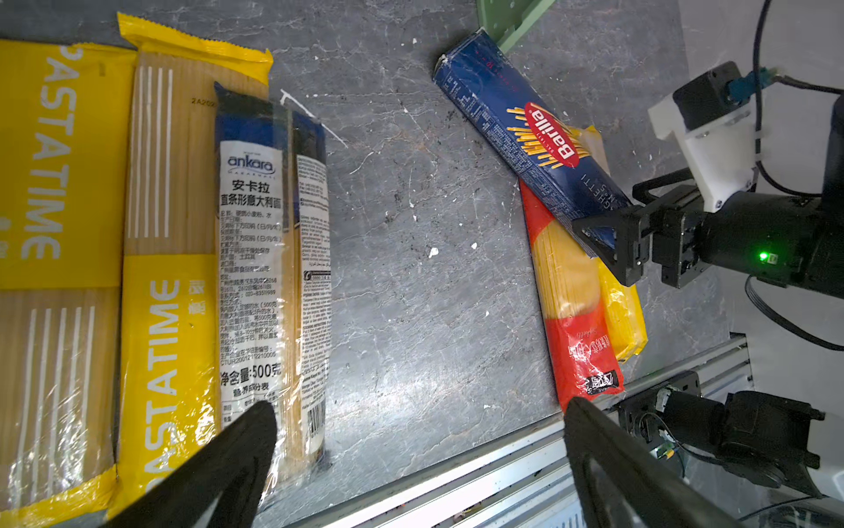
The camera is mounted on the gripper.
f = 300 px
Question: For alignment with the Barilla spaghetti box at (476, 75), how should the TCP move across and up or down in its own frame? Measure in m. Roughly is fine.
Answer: Move 0.06m to the right and 0.10m up.

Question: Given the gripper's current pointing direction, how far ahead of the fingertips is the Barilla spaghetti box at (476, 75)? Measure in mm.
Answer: 291mm in the pointing direction.

